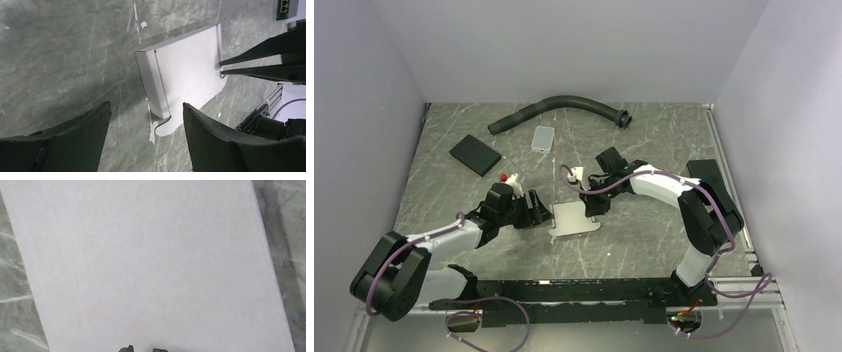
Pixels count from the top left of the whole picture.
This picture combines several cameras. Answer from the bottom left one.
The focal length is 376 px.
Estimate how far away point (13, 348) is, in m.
0.205
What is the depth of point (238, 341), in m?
0.150
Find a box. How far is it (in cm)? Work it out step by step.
Position in the image: (148, 233)
Endpoints: (25, 273), (259, 213)
Size in the image = sqrt((259 - 25)**2 + (273 - 213)**2) = 242 px
True size ~ 10.3 cm
Depth = focal length * true size / size in the image = 376 * 10.3 / 242 = 16.0 cm
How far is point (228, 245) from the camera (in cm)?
14.5
